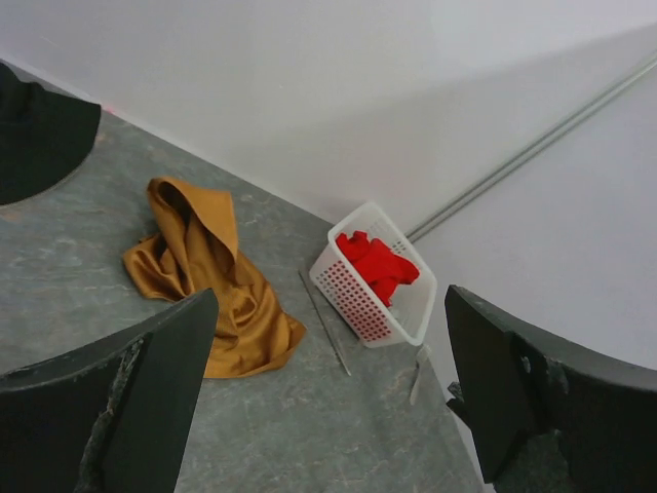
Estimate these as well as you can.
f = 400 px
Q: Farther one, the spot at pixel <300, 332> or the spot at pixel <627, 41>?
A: the spot at pixel <627, 41>
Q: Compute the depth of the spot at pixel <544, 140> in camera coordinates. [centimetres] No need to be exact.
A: 97 centimeters
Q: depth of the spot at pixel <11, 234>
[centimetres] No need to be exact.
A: 42 centimeters
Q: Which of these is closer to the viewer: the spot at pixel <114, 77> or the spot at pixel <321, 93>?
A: the spot at pixel <114, 77>
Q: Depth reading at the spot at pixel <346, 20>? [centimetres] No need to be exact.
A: 64 centimeters
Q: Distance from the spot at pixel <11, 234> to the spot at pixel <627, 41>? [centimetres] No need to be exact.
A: 111 centimeters
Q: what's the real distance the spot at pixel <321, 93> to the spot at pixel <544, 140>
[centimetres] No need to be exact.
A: 59 centimeters
